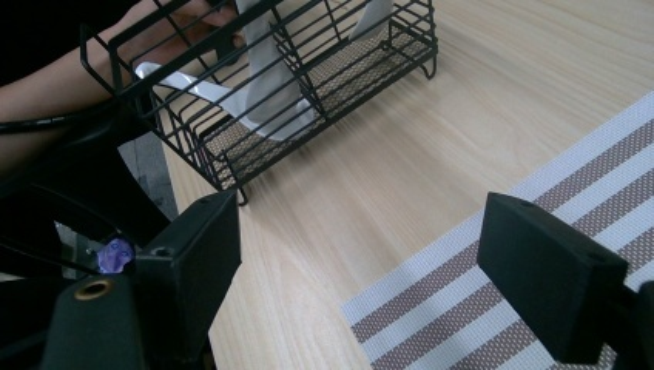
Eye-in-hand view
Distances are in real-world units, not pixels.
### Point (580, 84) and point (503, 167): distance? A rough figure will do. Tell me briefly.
About 3 inches.

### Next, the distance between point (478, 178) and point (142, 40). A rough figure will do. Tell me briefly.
That's roughly 14 inches.

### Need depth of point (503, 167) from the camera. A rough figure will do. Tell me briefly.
About 9 inches from the camera.

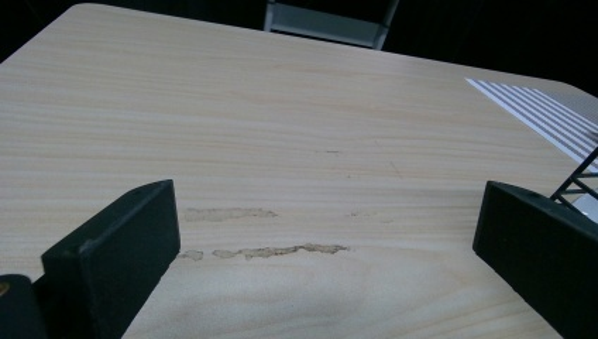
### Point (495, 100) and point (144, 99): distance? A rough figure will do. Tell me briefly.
About 16 inches.

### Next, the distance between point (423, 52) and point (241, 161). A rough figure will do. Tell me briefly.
That's roughly 53 inches.

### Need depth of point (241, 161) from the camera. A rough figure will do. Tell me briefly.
About 8 inches from the camera.

